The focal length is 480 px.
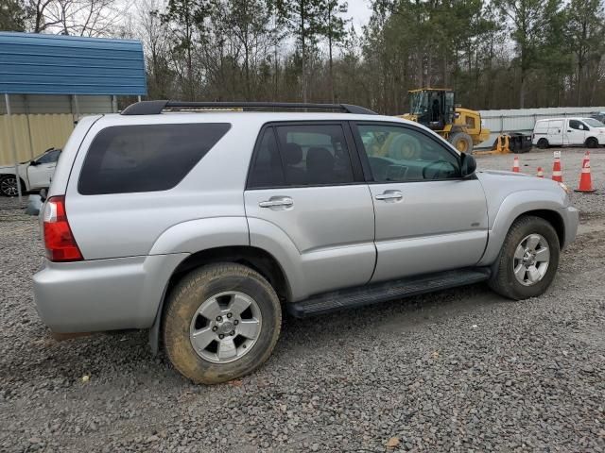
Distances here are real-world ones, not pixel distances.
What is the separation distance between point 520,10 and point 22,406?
4913 cm

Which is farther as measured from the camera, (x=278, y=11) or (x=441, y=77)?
(x=441, y=77)

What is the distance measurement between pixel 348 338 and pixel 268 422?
125cm

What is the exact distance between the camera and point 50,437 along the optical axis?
2.78 m

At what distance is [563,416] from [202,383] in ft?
7.37

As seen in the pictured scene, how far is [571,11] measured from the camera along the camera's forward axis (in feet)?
145

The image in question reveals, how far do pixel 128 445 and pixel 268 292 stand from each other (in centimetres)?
125

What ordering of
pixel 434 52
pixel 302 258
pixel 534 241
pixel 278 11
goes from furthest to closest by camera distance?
pixel 434 52
pixel 278 11
pixel 534 241
pixel 302 258

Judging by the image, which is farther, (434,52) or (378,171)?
(434,52)

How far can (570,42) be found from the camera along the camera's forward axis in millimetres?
45219

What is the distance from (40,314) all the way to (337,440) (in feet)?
6.33

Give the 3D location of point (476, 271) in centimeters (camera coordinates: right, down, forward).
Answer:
(159, 41, 441)

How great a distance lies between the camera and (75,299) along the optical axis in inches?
113

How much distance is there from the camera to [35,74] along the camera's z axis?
12641 mm

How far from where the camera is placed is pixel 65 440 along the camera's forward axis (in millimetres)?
2750

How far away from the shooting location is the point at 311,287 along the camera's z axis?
140 inches

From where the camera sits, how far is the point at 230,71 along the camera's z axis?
32344 millimetres

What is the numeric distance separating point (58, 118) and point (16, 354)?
15344 mm

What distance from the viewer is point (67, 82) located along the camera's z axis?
519 inches

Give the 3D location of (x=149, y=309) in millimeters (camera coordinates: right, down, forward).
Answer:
(-962, 521, 3043)

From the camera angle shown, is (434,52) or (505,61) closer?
(434,52)

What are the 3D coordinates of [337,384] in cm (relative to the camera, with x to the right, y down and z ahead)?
(23, 107, 325)

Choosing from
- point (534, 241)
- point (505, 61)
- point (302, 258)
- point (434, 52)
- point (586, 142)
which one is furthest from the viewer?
point (505, 61)
